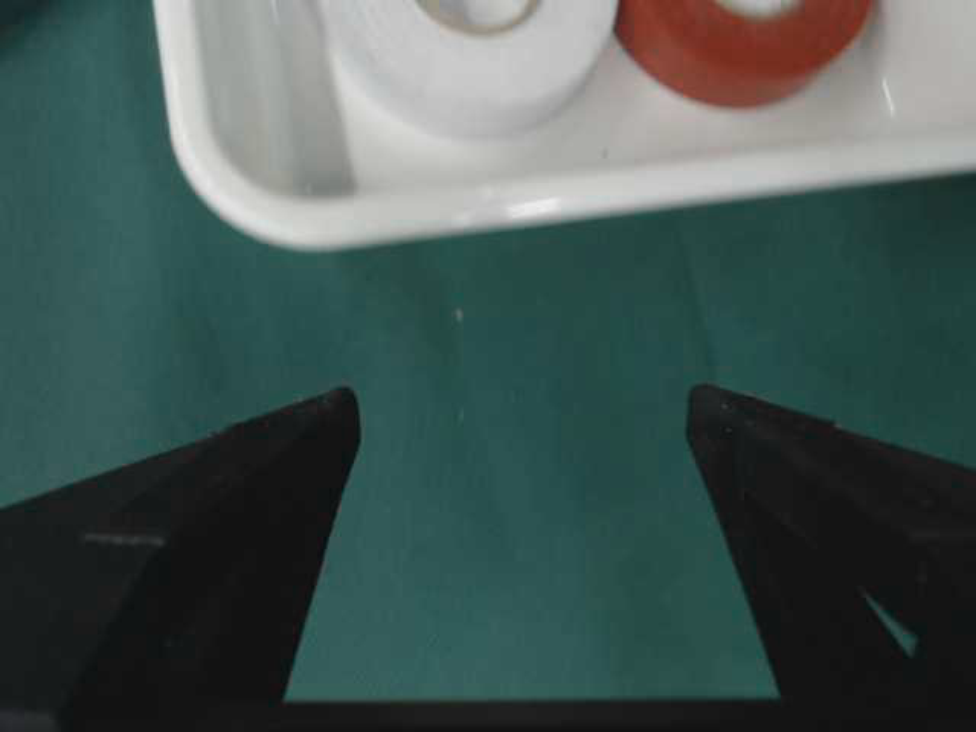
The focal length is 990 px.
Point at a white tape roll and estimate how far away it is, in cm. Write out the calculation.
Pixel: (465, 67)
Opposite edges: (345, 67), (592, 67)
Apparent size = 592 - 345 = 247 px
Actual size ≈ 6.7 cm
Distance from the camera = focal length * actual size / apparent size = 990 * 6.7 / 247 = 26.9 cm
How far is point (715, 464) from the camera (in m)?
0.141
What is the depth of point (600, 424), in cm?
26.1
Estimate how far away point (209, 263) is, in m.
0.255
